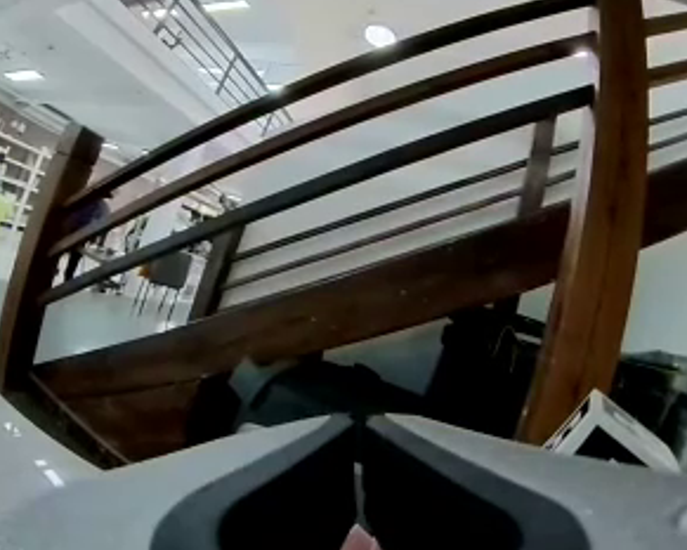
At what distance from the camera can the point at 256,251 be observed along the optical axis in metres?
2.610

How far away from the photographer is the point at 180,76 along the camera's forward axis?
3.477 meters

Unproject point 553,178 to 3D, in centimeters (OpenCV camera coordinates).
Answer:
(135.0, -60.4, 202.4)

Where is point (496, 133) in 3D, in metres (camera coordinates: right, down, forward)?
(0.424, -0.387, 0.885)

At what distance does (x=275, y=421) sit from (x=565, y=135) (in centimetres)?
244.3

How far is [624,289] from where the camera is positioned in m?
0.675

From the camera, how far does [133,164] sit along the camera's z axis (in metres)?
1.221

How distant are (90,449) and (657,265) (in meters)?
3.151

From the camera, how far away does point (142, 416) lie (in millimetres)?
1182

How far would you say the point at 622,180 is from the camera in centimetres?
69.9

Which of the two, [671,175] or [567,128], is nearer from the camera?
[671,175]

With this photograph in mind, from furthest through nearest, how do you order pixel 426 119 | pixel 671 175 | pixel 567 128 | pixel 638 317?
pixel 426 119 > pixel 567 128 > pixel 638 317 > pixel 671 175

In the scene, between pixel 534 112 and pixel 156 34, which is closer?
pixel 534 112

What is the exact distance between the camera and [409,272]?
0.975m

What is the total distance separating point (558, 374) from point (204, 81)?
4606 mm

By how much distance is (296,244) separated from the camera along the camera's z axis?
100.45 inches

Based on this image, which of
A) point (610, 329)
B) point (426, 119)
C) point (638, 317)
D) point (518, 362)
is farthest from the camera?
point (426, 119)

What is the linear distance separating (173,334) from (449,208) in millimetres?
1808

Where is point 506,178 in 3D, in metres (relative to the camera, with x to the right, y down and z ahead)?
(1.089, -0.637, 2.188)

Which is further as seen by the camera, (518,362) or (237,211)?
(518,362)

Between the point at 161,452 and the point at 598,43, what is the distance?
1915 mm

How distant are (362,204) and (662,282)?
6.780 feet

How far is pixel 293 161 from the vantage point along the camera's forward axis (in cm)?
277.7
